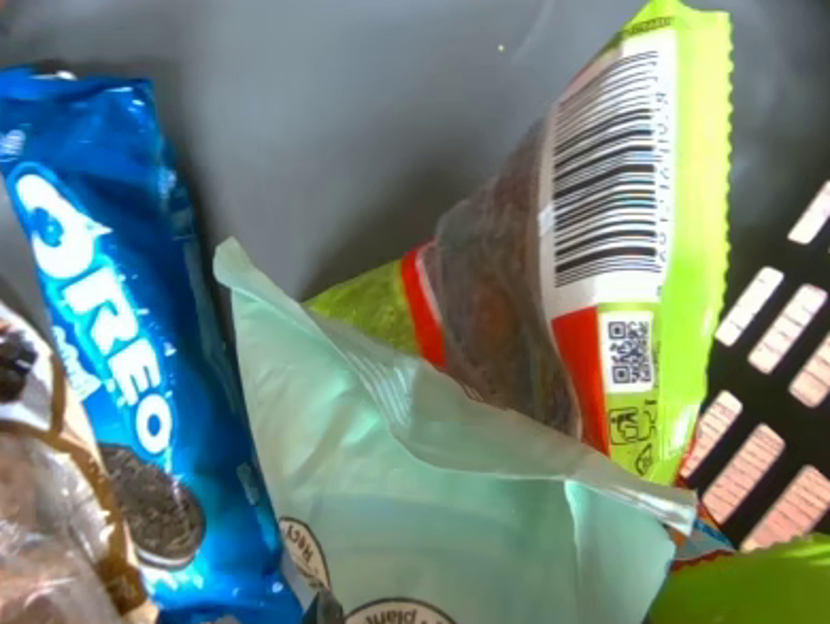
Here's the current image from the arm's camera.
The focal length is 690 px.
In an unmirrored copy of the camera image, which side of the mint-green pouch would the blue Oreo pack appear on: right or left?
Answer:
Left
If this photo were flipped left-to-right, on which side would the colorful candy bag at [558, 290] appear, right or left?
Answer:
Left
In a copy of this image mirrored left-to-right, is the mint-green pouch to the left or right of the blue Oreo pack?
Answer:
Left
